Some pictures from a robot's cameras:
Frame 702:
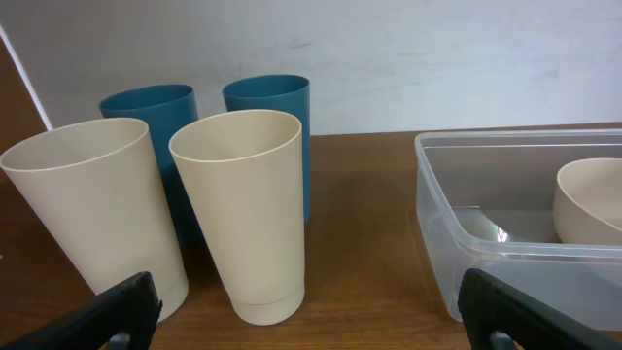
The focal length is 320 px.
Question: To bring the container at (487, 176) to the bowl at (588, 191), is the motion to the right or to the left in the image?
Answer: right

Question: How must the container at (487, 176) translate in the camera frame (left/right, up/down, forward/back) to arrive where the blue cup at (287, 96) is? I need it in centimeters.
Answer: left: 22.7; up: 7.3; back: 8.1

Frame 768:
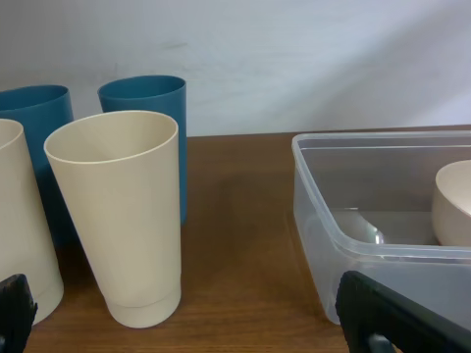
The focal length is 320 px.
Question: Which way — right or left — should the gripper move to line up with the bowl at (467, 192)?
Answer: right

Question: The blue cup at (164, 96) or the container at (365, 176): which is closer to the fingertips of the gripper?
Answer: blue cup

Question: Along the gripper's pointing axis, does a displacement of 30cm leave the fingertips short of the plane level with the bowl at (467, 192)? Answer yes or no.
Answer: no

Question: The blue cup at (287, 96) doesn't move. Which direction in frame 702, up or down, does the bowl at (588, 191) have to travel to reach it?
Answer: up

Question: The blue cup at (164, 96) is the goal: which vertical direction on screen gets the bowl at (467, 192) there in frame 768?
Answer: up

